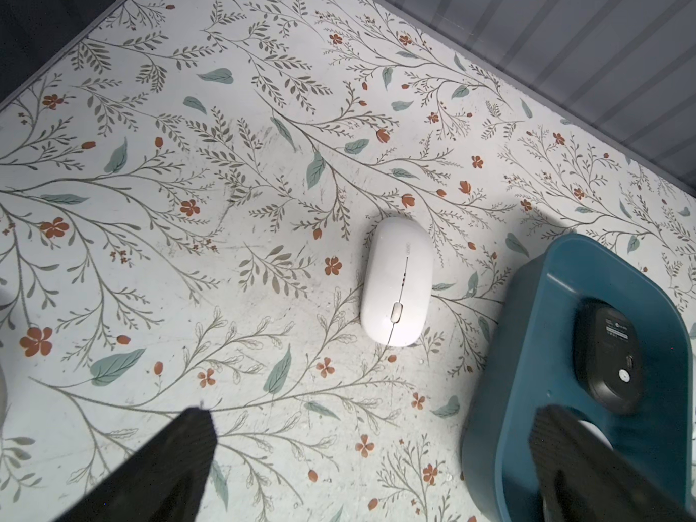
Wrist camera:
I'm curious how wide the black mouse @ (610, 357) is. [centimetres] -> 6.3 centimetres
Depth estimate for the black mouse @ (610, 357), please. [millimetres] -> 316 millimetres
